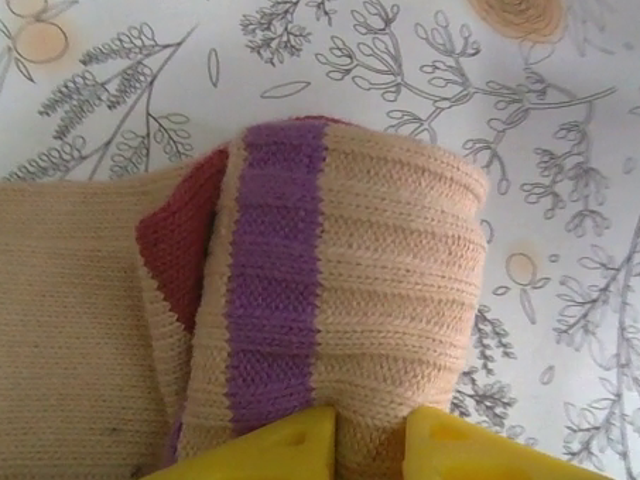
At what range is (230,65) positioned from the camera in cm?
14.0

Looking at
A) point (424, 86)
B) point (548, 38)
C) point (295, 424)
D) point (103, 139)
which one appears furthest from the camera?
point (548, 38)

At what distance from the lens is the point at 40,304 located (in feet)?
0.339

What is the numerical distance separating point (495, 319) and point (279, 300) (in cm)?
7.3

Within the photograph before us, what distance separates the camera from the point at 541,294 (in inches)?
5.63

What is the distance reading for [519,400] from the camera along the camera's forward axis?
131 millimetres

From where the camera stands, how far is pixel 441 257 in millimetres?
90

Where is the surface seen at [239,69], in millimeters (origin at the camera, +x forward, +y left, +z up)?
(141, 20, 43)

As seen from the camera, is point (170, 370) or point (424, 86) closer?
point (170, 370)

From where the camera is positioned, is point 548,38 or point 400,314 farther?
point 548,38

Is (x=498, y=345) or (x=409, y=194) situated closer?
(x=409, y=194)

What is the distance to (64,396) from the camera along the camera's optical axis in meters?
0.099

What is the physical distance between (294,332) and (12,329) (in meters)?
0.053

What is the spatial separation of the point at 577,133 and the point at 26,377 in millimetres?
158

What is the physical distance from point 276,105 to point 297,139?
0.176 feet

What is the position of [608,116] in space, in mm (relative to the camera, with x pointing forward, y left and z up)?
(172, -94, 40)

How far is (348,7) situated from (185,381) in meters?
0.114

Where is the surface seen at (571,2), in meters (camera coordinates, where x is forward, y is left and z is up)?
(0.186, -0.088, 0.083)

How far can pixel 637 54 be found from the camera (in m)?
0.186

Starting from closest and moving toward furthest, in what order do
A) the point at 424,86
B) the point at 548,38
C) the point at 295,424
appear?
the point at 295,424 < the point at 424,86 < the point at 548,38

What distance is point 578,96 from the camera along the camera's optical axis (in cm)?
17.1

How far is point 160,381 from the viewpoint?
0.322 feet

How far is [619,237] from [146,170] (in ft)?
0.433
